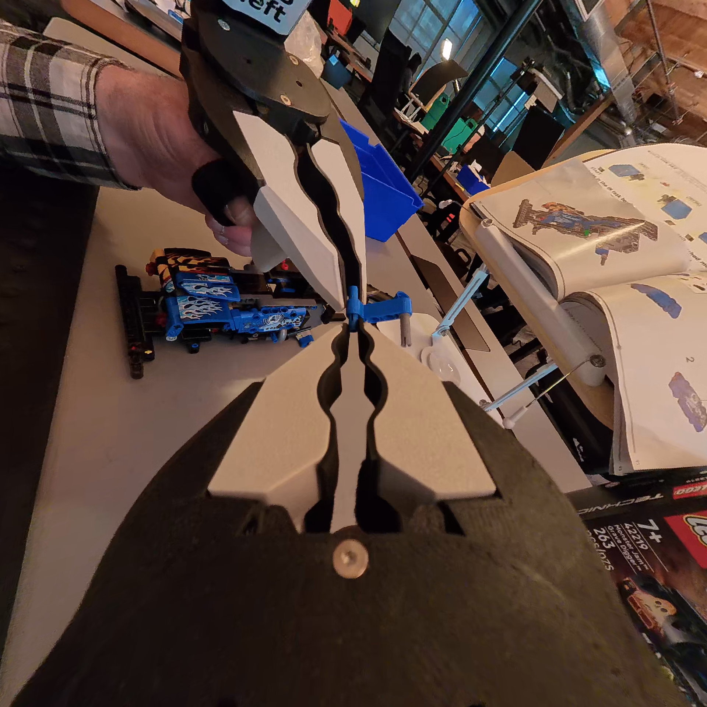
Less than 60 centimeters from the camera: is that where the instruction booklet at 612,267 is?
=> yep
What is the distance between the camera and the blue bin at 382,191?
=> About 49.2 centimeters from the camera.
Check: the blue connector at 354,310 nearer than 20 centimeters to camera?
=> yep
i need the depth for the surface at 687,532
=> Roughly 18.6 centimeters.
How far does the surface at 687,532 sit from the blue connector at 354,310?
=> Close to 25.1 centimeters.
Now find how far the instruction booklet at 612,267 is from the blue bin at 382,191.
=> approx 34.6 centimeters
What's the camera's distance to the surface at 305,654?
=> Roughly 4.0 centimeters.
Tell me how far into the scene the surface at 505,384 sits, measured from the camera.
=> The surface at 505,384 sits about 54.8 centimeters away.
